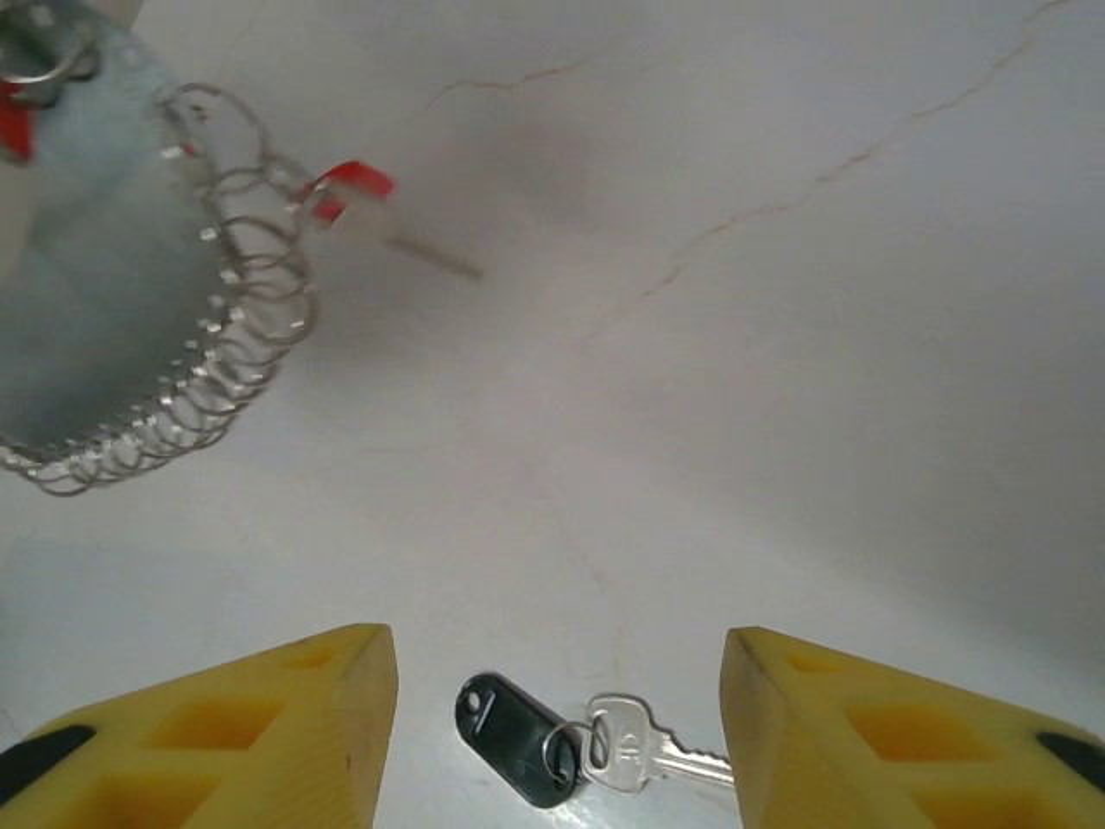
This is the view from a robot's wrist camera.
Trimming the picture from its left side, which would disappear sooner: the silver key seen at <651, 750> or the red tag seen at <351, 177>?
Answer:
The red tag.
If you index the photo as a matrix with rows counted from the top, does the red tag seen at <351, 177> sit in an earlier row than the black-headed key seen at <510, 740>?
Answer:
Yes.
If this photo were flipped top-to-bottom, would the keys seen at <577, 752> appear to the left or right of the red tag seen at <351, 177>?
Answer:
Right.
